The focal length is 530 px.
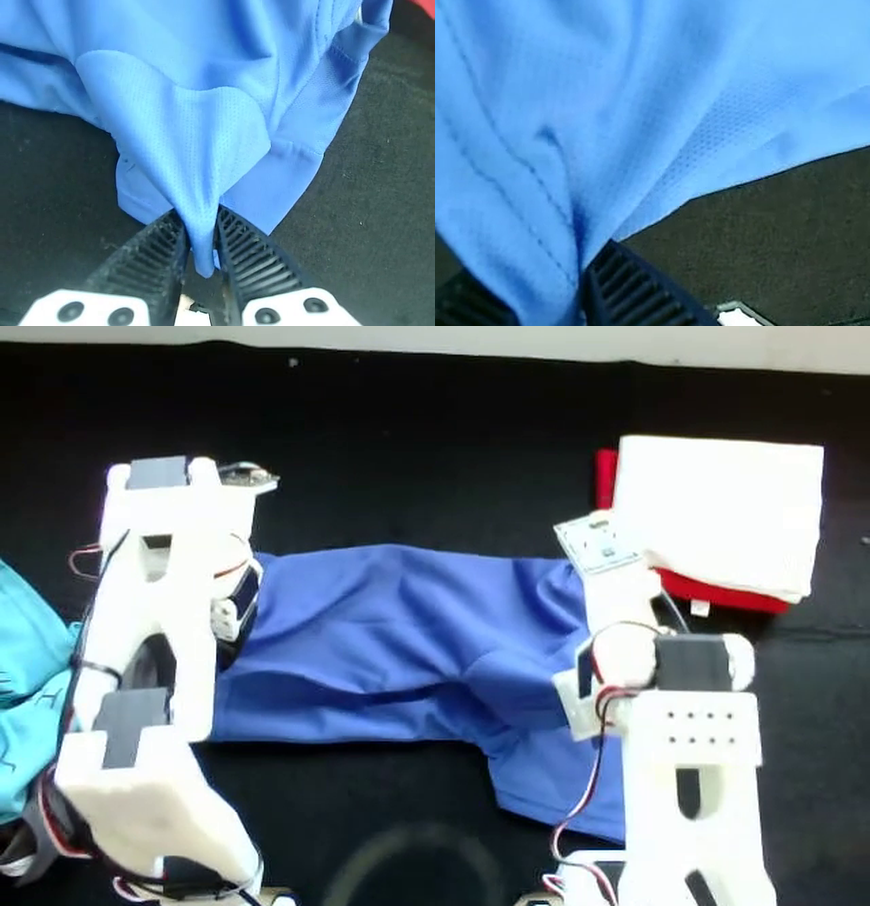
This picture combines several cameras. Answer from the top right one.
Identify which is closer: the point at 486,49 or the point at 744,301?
the point at 486,49

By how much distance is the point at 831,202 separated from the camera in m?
0.199

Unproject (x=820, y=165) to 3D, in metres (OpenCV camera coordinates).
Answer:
(0.056, 0.001, 0.186)

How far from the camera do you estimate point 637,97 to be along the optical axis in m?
0.127

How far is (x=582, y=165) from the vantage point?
0.126 metres

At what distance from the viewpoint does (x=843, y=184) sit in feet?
0.633

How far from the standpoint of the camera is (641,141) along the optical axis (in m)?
0.127

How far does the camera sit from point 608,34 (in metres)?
0.120

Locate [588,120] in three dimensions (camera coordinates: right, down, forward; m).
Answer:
(-0.015, -0.010, 0.125)

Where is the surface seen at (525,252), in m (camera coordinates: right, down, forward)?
(-0.026, 0.018, 0.108)

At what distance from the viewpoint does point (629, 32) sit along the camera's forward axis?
0.399 ft

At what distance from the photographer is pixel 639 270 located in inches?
4.30

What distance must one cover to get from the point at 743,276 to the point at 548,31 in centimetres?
15.2

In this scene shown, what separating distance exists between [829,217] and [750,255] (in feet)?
0.116

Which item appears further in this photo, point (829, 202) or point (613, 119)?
point (829, 202)

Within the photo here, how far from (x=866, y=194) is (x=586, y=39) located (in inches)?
4.97

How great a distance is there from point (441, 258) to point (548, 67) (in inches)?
4.47

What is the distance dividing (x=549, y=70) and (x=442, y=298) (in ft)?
0.175

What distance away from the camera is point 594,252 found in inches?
4.64

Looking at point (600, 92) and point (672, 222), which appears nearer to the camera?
point (600, 92)

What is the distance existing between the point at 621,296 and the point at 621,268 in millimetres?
11
